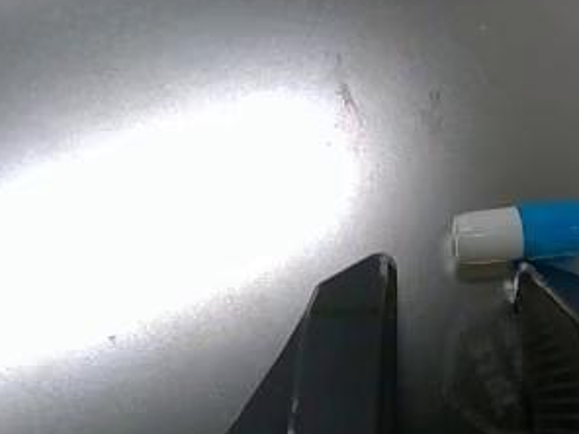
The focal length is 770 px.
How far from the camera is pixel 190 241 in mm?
109

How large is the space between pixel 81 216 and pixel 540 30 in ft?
0.24

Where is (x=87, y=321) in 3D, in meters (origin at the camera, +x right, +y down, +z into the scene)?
(-0.027, 0.014, 0.106)

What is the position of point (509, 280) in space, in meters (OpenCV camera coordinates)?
(0.030, 0.009, 0.103)

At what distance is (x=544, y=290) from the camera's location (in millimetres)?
86

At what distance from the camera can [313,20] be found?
0.12m

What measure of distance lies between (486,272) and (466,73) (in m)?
0.03

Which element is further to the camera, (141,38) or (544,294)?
(141,38)

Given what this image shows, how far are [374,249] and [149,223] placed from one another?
0.03m

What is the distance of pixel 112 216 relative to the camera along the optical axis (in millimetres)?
111

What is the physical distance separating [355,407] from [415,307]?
3.9 centimetres

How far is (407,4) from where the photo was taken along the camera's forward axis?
11.9 cm

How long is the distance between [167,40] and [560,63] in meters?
0.06

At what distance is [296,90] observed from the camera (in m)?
0.12

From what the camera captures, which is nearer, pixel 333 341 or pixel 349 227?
pixel 333 341

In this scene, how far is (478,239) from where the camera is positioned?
9.9cm

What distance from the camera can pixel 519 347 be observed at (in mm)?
100

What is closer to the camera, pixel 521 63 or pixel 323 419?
pixel 323 419

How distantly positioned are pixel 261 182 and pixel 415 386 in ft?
0.12

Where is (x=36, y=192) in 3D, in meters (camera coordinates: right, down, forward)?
(-0.035, -0.003, 0.113)

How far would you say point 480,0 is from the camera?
118mm
